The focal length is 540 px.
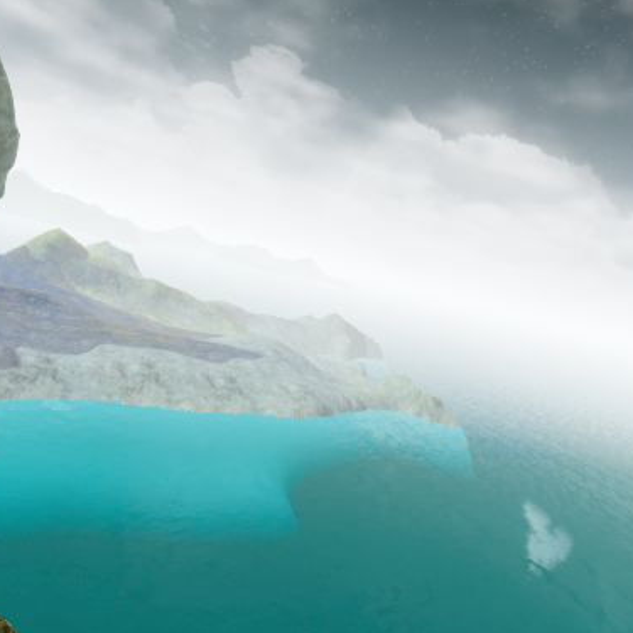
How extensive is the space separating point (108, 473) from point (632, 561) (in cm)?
5725

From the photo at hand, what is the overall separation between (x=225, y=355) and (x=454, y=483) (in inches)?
1113

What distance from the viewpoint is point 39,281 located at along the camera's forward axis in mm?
68781

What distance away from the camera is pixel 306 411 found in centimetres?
5400

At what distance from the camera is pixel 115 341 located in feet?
172

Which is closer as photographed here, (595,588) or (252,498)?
(252,498)

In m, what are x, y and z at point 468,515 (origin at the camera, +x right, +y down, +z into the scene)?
(16.16, 20.51, 56.89)

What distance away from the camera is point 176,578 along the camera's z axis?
36.5 m

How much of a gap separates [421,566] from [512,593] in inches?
318

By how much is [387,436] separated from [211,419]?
2262 centimetres

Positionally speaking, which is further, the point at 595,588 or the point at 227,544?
the point at 595,588

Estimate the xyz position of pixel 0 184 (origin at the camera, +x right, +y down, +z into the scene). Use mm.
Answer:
(-34097, -14809, 63218)

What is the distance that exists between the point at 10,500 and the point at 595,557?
5664 cm

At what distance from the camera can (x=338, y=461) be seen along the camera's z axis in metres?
55.9

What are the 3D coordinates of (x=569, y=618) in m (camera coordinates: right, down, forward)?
(21.72, 25.45, 46.14)

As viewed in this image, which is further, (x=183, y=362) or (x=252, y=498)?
(x=183, y=362)

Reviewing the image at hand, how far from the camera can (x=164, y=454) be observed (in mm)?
42184

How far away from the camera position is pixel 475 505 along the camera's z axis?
57.7 metres

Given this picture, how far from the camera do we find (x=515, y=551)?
53.9 m

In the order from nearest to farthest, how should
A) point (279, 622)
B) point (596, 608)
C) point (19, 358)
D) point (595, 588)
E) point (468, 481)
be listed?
1. point (279, 622)
2. point (19, 358)
3. point (596, 608)
4. point (595, 588)
5. point (468, 481)

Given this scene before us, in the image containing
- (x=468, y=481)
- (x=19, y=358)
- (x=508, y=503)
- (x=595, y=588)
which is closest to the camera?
(x=19, y=358)

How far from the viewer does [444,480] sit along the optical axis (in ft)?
196

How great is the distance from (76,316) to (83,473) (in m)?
24.9
